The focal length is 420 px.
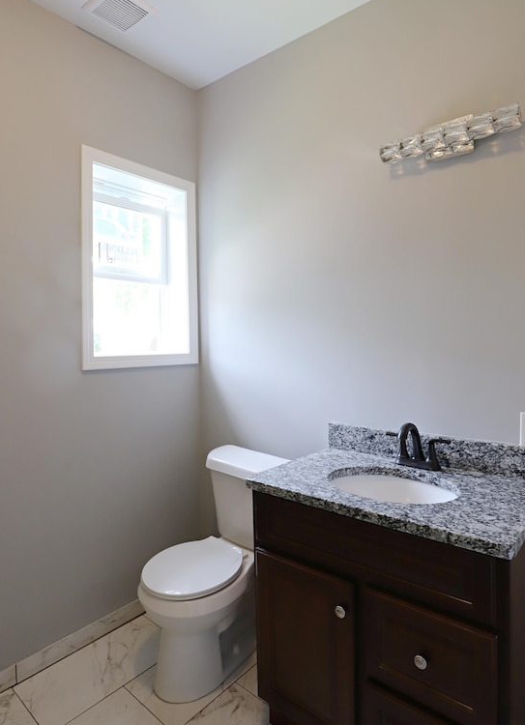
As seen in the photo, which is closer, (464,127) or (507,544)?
(507,544)

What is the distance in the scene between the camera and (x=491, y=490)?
1.29m

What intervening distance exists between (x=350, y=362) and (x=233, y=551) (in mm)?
955

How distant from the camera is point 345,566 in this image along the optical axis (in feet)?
3.92

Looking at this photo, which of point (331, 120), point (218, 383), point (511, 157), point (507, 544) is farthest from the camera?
point (218, 383)

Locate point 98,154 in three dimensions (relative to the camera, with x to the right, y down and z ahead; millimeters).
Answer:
(-748, -944, 1892)

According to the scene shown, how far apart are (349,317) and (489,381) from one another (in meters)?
0.58

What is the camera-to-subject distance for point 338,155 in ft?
5.91

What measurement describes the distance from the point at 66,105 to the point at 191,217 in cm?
76

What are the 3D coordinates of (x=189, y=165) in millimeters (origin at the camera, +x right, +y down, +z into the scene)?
(-408, -1082, 2317)

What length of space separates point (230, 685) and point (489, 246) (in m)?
1.91

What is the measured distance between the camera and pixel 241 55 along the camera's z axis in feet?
6.70

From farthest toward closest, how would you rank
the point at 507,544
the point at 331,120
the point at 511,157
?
the point at 331,120, the point at 511,157, the point at 507,544

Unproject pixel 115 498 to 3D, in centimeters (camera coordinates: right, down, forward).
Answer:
(-71, 66, 197)

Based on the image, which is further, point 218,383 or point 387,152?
point 218,383

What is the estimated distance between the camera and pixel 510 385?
1.43 m

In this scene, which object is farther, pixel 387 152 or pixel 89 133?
pixel 89 133

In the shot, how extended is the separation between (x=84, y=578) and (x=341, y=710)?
123 centimetres

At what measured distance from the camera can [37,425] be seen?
1.69 meters

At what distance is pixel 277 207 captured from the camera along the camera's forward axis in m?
2.00

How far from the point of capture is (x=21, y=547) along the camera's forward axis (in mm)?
1645

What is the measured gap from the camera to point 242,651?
180 cm

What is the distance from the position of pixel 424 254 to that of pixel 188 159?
4.71 feet
